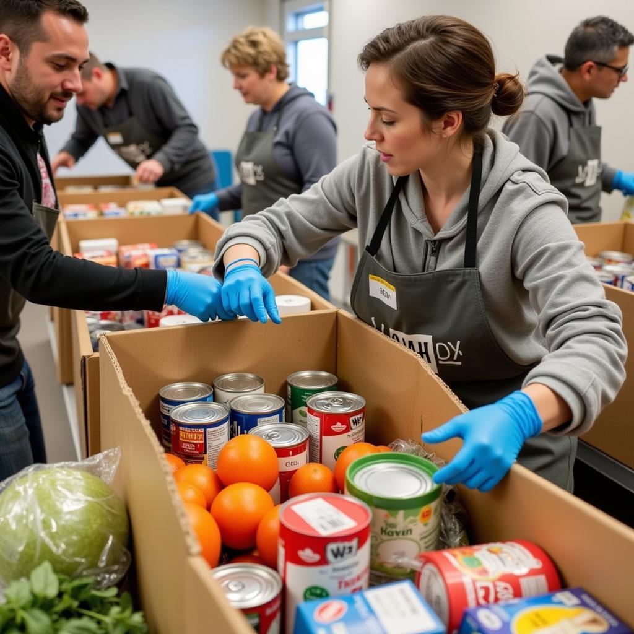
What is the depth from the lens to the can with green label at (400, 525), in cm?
89.0
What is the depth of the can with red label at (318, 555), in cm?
77.2
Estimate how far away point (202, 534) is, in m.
0.94
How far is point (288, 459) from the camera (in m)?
1.17
